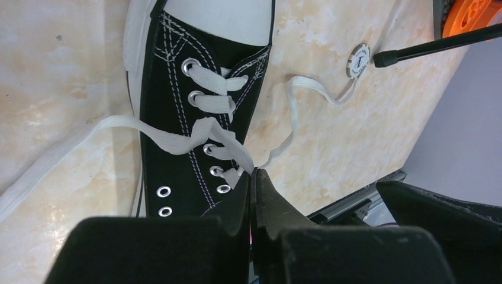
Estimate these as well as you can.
If the shoe near column 198, row 44 and the round grey-and-white token near column 358, row 62 traded places, would the round grey-and-white token near column 358, row 62 end up to the left or right of the shoe near column 198, row 44?
Left
For an observer way out past the round grey-and-white token near column 358, row 62 and the shoe near column 198, row 44, facing the camera, which would be the background object, the round grey-and-white token near column 358, row 62 or the shoe near column 198, row 44?
The shoe
